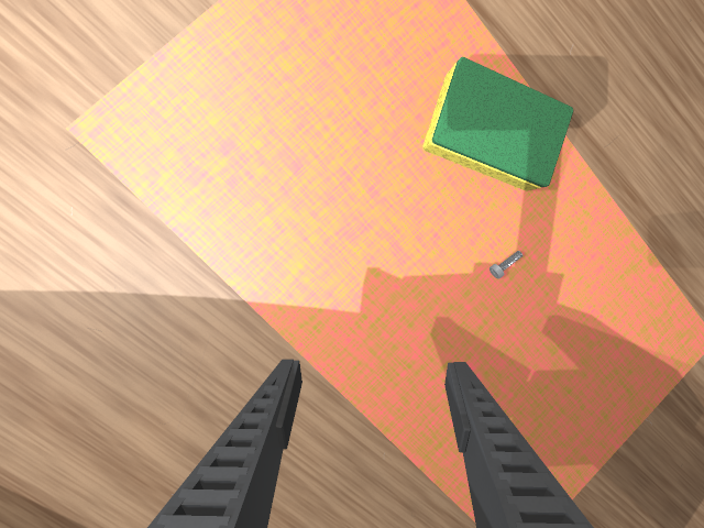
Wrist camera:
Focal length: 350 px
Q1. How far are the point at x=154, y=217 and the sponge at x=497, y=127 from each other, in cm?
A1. roughly 24.1 cm

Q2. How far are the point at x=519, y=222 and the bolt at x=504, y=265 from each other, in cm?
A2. roughly 3.8 cm

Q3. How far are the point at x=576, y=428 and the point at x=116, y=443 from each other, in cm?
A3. roughly 35.7 cm

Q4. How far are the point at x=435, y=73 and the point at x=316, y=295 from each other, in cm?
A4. roughly 18.6 cm

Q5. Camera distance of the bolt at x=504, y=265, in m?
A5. roughly 0.265 m

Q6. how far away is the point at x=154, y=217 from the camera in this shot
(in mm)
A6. roughly 242 mm

